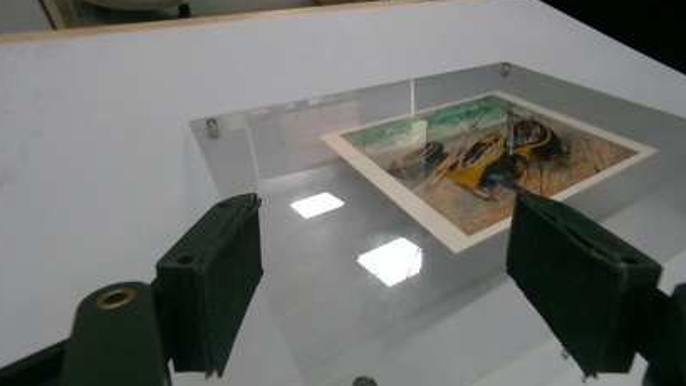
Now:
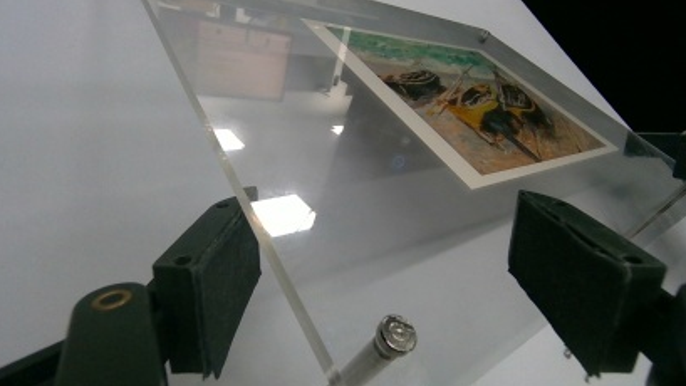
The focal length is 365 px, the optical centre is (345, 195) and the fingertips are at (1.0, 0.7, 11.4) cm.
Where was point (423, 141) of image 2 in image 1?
[415, 219]
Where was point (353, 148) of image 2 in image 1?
[352, 246]
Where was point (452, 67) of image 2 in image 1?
[459, 127]
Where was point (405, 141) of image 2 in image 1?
[399, 224]
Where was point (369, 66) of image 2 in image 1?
[375, 160]
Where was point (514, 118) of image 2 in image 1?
[520, 160]
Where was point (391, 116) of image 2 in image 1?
[389, 204]
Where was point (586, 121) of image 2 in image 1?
[616, 129]
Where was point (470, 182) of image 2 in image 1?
[455, 246]
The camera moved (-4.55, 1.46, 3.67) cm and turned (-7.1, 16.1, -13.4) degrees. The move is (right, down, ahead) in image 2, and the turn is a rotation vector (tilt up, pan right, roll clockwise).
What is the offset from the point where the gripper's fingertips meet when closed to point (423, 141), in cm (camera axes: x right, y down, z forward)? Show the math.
In image 1: (415, 219)
Lens distortion: small
Corrected for the turn = (415, 219) rotated by (7.1, -16.1, 13.4) degrees = (310, 177)
Shift in x = 310 − 423 = -113 px
Pixels from centre = 310 − 345 = -35 px
Depth = (focal length × move right − pixels from centre × move ahead) / shift = (365 × (-4.55) − (-35) × 3.67) / (-113) = (-1660.75 − (-128.45)) / (-113) = -1532.3 / (-113) = 13.6 cm
Right of the camera = (x − centre x) × depth / focal length = (423 − 345) × 13.6 / 365 = 2.9 cm
Down from the camera = (y − centre y) × depth / focal length = (141 − 195) × 13.6 / 365 = -2.0 cm
From the fingertips = (right, down, depth) − fingertips = (2.9, -2.0, 13.6) − (1.0, 0.7, 11.4) = (1.9, -2.7, 2.2) cm
Between the fingers? no
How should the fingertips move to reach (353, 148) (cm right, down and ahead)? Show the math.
In image 1: (352, 246)
Lens distortion: small
Corrected for the turn = (352, 246) rotated by (7.1, -16.1, 13.4) degrees = (241, 190)
Shift in x = 241 − 353 = -112 px
Pixels from centre = 241 − 345 = -104 px
Depth = (focal length × move right − pixels from centre × move ahead) / shift = (365 × (-4.55) − (-104) × 3.67) / (-112) = (-1660.75 − (-381.68)) / (-112) = -1279.07 / (-112) = 11.4 cm
Right of the camera = (x − centre x) × depth / focal length = (353 − 345) × 11.4 / 365 = 0.2 cm
Down from the camera = (y − centre y) × depth / focal length = (148 − 195) × 11.4 / 365 = -1.5 cm
From the fingertips = (right, down, depth) − fingertips = (0.2, -1.5, 11.4) − (1.0, 0.7, 11.4) = (-0.8, -2.2, 0.0) cm
Between the fingers? no
